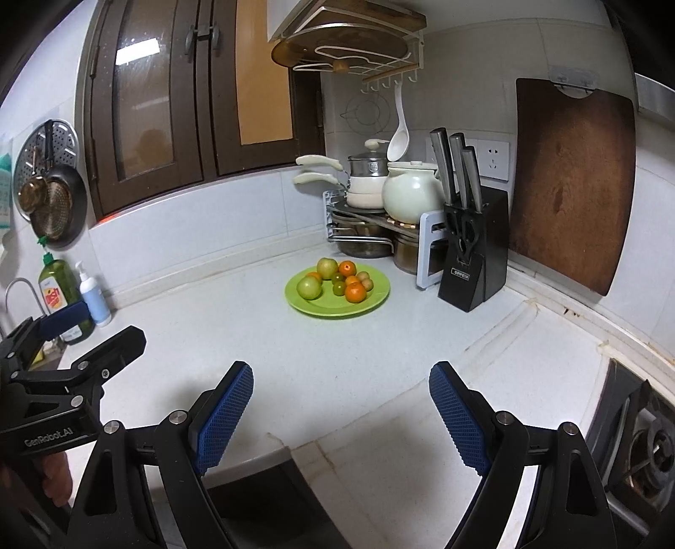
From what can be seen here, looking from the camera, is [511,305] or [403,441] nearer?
[403,441]

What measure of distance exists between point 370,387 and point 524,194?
0.484 meters

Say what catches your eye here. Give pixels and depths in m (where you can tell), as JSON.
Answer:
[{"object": "stove burner", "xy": [646, 443]}, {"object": "green plate", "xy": [338, 310], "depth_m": 0.484}]

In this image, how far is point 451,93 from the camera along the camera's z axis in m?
0.472

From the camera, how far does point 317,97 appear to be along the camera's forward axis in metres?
0.682

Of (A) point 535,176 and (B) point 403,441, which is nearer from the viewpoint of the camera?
(B) point 403,441

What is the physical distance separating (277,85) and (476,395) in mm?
912

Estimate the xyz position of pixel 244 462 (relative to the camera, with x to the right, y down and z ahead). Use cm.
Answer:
(-11.5, 20.3, 24.1)

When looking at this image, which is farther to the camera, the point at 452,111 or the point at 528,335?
the point at 452,111

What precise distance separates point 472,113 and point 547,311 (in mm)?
490

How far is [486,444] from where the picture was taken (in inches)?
2.47

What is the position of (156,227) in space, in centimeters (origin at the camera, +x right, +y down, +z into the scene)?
(-50.2, -17.0, 56.0)

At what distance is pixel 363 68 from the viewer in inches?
19.34

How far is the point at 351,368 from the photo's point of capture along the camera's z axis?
376mm

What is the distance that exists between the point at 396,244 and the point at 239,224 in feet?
1.444

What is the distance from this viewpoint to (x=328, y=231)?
80.4 centimetres

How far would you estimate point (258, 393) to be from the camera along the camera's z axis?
33.7 cm

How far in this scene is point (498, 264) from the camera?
46.3cm
